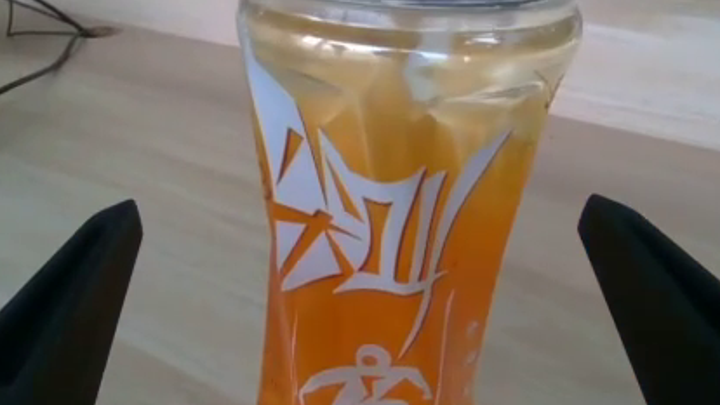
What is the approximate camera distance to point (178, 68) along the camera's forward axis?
557 mm

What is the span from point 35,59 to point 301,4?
59.2 centimetres

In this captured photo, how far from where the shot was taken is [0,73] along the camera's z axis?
1.768ft

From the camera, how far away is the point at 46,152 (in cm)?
40.3

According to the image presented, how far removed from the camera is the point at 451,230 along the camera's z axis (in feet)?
0.39

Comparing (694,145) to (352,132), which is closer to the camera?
(352,132)

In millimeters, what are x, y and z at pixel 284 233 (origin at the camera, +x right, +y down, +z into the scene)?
(-17, 7, 127)

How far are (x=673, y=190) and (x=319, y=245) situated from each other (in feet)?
1.11

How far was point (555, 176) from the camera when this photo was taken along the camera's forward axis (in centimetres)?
39.4

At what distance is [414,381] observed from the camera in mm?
143

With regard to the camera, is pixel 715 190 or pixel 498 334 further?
pixel 715 190

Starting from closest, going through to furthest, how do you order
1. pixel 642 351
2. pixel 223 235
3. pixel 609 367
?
pixel 642 351, pixel 609 367, pixel 223 235

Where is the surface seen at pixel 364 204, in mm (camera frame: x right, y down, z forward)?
(1, 1, 113)

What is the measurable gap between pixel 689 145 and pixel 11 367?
18.78 inches

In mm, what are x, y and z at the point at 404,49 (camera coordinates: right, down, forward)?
(7, -25, 95)

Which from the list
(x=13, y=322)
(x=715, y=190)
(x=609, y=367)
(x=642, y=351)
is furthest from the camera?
(x=715, y=190)

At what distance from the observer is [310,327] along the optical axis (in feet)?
0.45

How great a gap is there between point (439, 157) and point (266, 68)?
3.6 centimetres

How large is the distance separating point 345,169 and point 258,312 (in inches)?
7.04

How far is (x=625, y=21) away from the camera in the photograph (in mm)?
433

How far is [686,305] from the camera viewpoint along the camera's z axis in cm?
9.2

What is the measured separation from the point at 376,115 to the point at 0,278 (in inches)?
10.64

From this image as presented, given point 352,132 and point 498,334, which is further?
point 498,334
